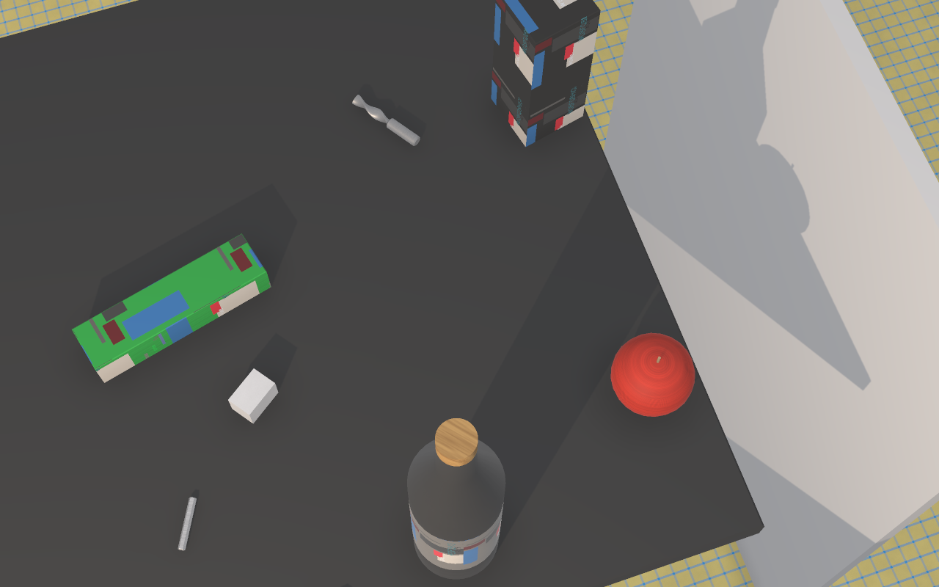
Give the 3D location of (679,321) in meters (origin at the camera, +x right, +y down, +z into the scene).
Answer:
(0.311, 0.042, 2.070)

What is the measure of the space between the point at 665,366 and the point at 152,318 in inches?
18.45

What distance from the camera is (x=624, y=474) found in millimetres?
1272

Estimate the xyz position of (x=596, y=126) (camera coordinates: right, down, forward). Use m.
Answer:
(0.219, -0.288, 2.417)

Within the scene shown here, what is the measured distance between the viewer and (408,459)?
50.22 inches

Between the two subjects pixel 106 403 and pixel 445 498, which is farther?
pixel 106 403

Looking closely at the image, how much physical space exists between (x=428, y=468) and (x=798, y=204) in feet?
2.07

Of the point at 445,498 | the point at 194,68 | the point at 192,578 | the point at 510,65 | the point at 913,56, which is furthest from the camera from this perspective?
the point at 913,56

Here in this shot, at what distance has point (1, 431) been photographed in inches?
50.47

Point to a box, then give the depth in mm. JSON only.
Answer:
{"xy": [542, 63], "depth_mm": 1267}

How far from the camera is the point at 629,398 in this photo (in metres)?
1.25

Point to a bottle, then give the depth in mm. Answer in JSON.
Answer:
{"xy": [455, 501], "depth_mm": 1037}

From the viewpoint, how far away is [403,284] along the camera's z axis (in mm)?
1343

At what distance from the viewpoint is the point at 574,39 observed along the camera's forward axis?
4.141 feet

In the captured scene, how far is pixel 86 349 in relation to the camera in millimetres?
1274

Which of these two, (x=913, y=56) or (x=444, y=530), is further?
(x=913, y=56)

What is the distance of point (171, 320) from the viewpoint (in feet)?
4.22

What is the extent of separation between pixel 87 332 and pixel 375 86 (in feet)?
1.26

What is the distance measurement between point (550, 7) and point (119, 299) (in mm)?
490
